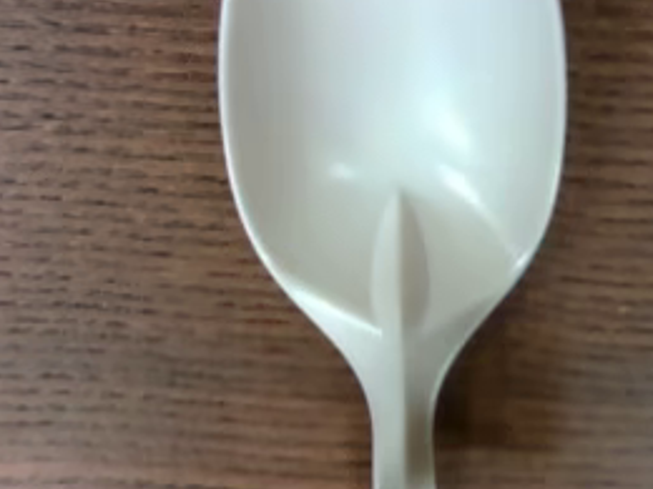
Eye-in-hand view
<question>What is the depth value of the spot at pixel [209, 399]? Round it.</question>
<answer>4 inches</answer>
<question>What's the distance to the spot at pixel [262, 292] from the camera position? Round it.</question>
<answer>4 inches</answer>
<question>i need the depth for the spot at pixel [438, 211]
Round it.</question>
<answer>4 inches</answer>
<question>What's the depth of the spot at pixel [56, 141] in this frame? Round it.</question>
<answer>4 inches</answer>
